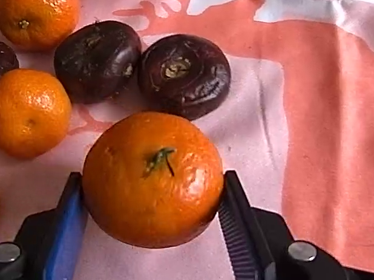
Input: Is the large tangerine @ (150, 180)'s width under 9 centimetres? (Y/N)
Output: Y
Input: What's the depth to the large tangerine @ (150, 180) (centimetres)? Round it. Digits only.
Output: 10
